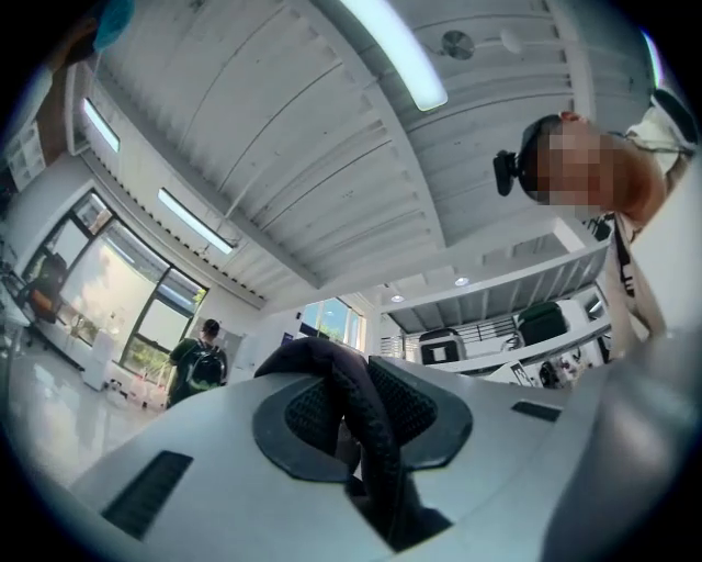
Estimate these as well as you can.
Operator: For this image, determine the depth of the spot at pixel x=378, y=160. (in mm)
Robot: 1283mm
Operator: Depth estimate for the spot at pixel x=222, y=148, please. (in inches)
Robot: 46in
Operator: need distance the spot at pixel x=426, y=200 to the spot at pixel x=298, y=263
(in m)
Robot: 1.94m
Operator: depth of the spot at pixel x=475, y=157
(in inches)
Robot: 43in
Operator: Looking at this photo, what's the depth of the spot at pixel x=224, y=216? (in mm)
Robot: 1604mm
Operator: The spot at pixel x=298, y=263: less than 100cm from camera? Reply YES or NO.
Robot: NO
